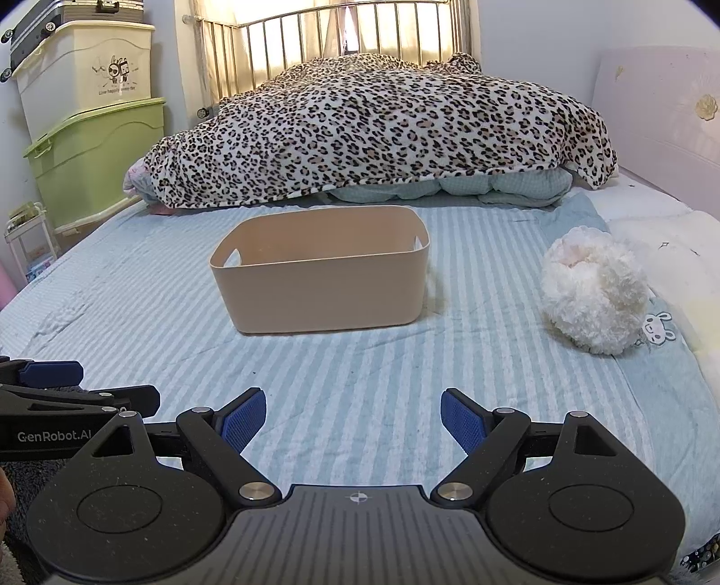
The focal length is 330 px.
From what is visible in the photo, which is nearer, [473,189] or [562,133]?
[562,133]

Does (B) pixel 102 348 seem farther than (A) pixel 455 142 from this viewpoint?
No

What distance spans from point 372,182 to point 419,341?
1.811ft

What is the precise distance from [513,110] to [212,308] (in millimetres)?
812

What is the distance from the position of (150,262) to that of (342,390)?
612mm

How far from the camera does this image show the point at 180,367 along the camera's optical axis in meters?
0.413

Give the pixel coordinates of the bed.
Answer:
(360, 369)

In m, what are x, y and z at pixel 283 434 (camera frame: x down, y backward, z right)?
(0.123, -0.329, -0.079)

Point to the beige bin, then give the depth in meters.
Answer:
[320, 279], 0.402 meters

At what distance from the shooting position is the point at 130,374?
0.404 meters

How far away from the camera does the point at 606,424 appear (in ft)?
0.931

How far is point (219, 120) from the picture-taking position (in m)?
0.892

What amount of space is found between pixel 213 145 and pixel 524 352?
994 millimetres

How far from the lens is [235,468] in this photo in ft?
0.210

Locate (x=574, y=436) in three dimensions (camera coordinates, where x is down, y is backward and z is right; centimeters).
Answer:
(3.2, -7.1, 5.6)

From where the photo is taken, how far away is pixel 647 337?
0.363 meters

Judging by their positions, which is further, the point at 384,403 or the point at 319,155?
the point at 319,155

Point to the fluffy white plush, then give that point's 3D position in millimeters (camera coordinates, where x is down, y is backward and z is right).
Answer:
(594,293), at (-29, -354, 301)

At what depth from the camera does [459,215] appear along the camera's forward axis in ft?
2.473

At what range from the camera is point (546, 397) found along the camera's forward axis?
1.089ft
